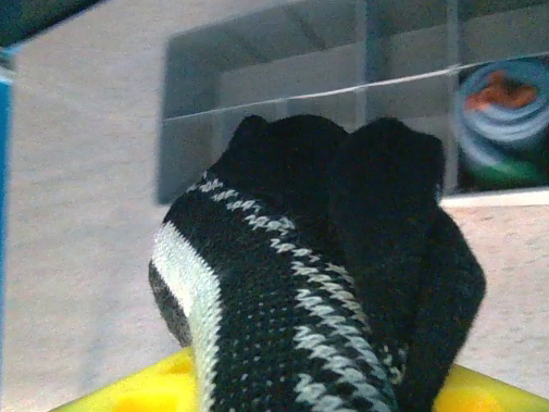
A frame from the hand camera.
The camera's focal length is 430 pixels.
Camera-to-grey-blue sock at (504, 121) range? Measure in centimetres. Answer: 22.7 cm
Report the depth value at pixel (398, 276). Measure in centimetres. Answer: 6.7 cm
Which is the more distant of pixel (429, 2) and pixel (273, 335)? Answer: pixel (429, 2)
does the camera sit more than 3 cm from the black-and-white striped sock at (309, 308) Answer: yes
